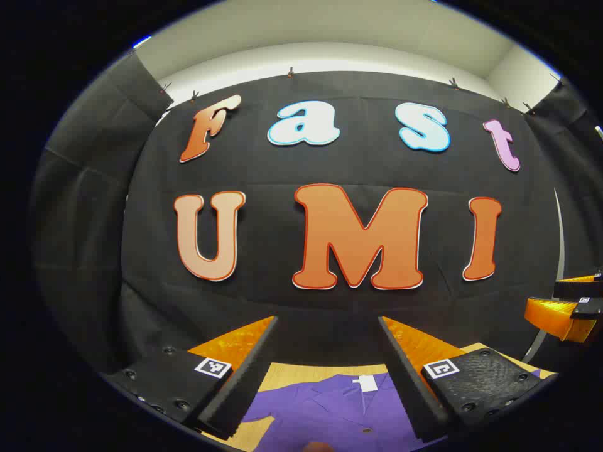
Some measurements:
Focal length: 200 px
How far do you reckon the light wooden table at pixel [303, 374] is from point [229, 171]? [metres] 0.84 metres
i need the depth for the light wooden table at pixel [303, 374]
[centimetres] 53 centimetres
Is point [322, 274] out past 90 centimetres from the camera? nope
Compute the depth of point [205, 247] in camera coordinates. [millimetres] 637 millimetres
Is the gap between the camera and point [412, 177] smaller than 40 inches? yep
